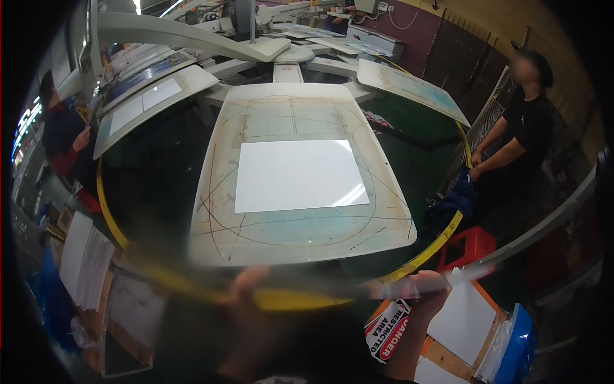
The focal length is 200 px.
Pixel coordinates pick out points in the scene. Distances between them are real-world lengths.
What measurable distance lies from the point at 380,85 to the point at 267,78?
870mm

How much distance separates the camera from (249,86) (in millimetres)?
811

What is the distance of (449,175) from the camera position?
1.595m

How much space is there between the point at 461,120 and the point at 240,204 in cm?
140.2

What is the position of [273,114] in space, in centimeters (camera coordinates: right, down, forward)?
(-14.4, -30.8, 69.8)

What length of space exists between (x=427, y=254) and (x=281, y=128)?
0.695 m

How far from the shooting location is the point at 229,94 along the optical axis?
30.52 inches

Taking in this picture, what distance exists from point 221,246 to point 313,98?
706 millimetres

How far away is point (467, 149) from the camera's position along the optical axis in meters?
1.058

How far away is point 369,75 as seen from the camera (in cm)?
105.5

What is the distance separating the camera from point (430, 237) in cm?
98.8

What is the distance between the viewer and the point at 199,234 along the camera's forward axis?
41.6cm

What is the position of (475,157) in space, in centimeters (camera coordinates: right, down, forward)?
(108.9, -25.1, 94.1)

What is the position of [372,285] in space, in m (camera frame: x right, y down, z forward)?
(0.199, 0.289, 0.565)

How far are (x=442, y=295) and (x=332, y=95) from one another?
2.848ft

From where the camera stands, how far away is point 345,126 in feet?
2.298

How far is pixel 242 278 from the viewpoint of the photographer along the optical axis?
0.897 ft
